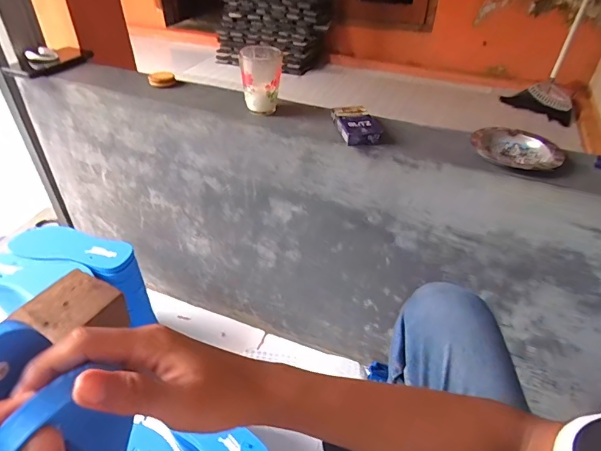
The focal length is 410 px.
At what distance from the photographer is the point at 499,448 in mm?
311

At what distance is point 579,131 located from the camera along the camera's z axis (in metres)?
1.522

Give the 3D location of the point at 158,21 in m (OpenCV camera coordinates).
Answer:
(-0.854, -1.224, 2.433)

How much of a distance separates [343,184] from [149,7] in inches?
90.92

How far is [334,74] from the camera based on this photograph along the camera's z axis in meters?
2.056

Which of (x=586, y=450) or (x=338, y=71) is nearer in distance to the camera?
(x=586, y=450)

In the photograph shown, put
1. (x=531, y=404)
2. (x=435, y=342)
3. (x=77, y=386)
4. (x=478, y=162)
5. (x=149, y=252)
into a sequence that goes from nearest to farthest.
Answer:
(x=77, y=386), (x=435, y=342), (x=478, y=162), (x=531, y=404), (x=149, y=252)

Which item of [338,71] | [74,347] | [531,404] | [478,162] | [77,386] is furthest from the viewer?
[338,71]

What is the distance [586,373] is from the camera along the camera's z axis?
640mm

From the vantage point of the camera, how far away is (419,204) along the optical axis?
1.977 ft

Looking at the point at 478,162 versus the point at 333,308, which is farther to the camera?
the point at 333,308

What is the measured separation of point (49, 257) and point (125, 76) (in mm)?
363

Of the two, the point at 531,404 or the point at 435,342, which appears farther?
the point at 531,404

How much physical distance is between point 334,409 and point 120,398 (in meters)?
0.151

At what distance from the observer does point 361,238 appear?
68.7cm

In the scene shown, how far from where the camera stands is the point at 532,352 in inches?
26.25

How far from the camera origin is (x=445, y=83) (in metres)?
1.989

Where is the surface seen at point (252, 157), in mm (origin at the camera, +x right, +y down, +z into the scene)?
(-80, -114, 679)

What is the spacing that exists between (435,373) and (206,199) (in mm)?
520

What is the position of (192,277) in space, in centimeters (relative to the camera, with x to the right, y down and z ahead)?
(-25.0, 12.1, 94.3)

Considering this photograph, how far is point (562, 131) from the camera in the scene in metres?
1.578

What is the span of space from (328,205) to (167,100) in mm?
328

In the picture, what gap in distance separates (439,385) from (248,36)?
6.659 feet
